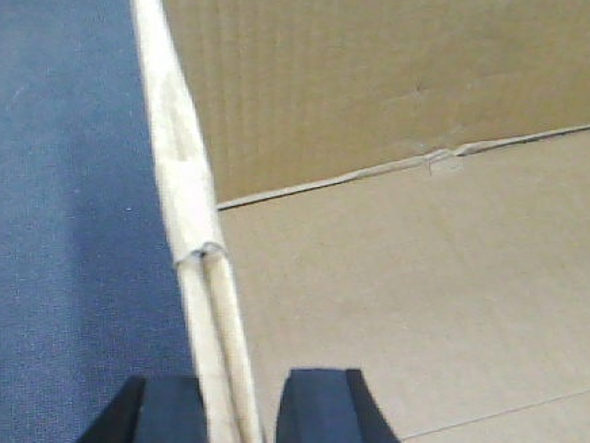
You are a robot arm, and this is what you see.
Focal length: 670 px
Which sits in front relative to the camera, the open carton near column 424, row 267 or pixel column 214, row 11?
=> pixel column 214, row 11
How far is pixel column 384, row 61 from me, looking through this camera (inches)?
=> approximately 12.6 inches
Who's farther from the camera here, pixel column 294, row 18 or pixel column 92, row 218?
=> pixel column 92, row 218
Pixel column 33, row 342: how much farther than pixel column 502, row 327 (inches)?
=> approximately 3.3 inches
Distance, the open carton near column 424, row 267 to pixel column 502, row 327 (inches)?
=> approximately 1.8 inches
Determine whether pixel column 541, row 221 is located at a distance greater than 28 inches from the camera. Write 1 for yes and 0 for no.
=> 0
